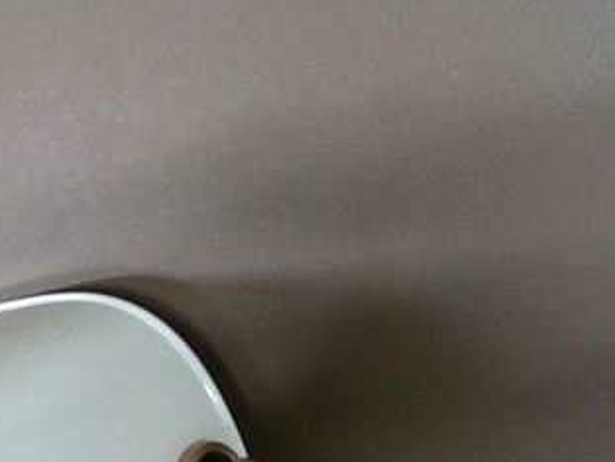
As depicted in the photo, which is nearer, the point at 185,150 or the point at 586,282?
the point at 586,282

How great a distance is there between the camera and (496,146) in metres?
0.198

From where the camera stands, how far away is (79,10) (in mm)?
226

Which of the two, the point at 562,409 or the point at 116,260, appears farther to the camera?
the point at 116,260

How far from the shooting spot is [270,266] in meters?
0.222

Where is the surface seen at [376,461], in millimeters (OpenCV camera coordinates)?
(20, 69, 223)

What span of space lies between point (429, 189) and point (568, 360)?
5.7cm

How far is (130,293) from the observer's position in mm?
239

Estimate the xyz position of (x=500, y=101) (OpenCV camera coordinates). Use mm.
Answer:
(46, -31, 196)

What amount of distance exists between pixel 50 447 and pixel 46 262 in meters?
0.097

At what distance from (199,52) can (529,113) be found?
3.51 inches

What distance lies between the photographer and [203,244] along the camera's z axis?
0.744 ft

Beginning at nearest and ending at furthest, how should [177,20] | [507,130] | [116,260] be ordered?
[507,130] < [177,20] < [116,260]

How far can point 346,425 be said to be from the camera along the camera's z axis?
22.4 centimetres

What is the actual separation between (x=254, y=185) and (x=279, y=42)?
1.54 inches

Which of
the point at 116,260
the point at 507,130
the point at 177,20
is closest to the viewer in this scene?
the point at 507,130

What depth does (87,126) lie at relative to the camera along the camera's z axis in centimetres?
23.2

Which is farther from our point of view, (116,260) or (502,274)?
(116,260)

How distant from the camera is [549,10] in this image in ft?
0.620

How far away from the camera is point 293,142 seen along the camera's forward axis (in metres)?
0.213

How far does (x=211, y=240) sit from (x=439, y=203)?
67 millimetres

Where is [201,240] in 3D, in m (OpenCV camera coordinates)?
(-0.032, 0.003, 0.227)

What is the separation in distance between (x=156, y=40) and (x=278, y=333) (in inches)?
3.59
